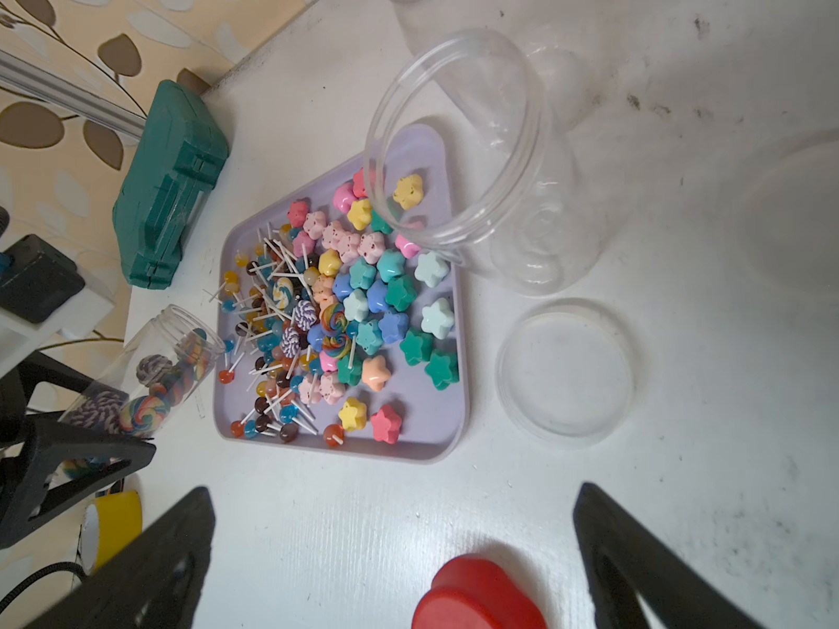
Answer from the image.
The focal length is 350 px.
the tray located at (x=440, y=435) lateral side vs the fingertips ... right
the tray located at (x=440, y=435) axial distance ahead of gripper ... 4.2 inches
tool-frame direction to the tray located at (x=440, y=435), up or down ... down
